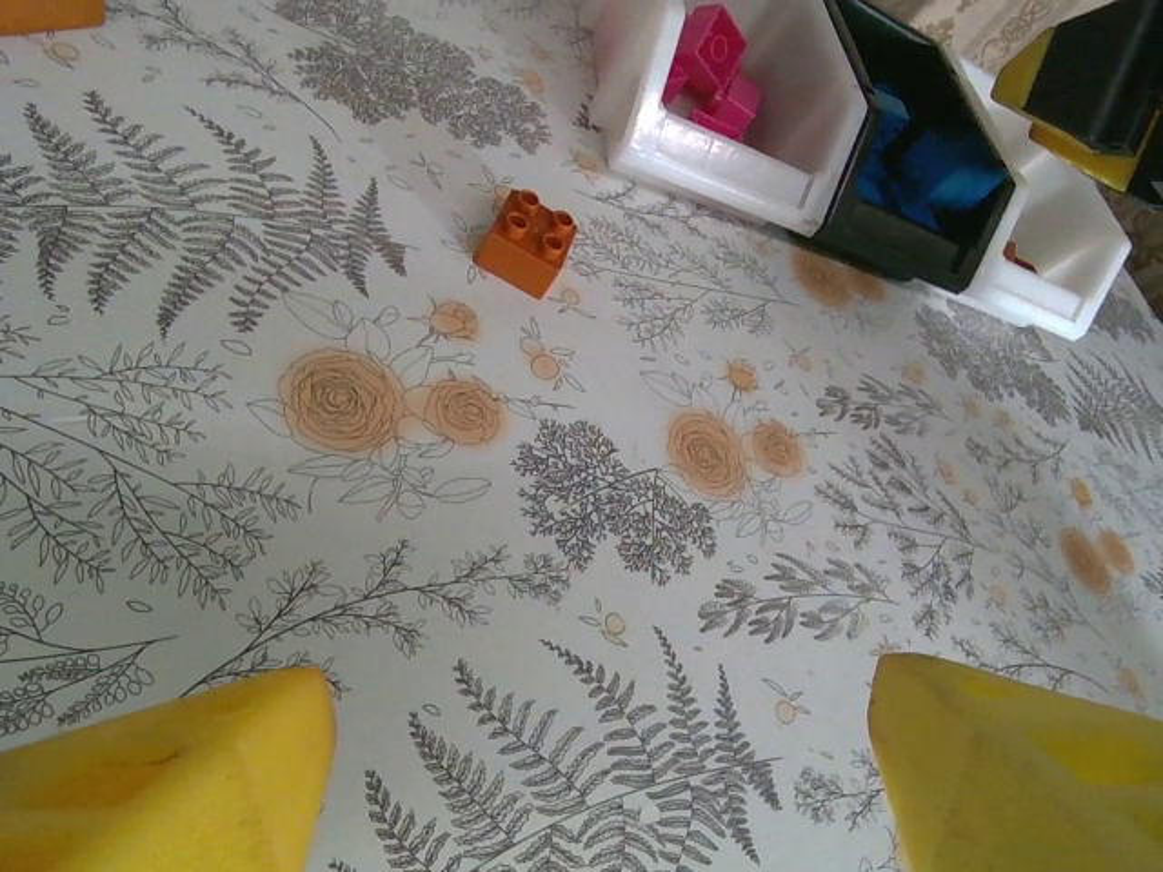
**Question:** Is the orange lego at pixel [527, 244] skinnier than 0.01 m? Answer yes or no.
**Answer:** no

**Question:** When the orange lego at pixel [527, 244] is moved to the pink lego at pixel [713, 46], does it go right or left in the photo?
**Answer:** right

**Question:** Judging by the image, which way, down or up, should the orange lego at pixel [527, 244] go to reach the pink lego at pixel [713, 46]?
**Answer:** up

